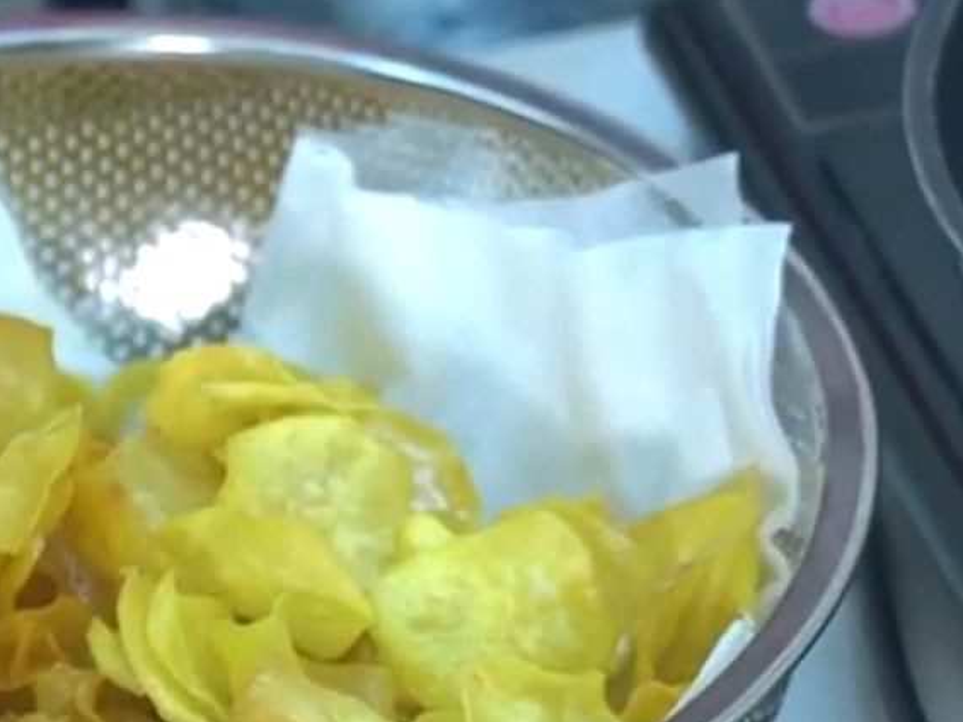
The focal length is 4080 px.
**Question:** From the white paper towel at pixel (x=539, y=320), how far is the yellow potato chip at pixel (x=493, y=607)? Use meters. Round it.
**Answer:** 0.11 m

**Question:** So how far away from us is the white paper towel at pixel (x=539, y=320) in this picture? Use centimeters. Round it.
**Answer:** 104 cm

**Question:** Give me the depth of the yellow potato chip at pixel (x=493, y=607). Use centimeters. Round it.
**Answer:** 96 cm

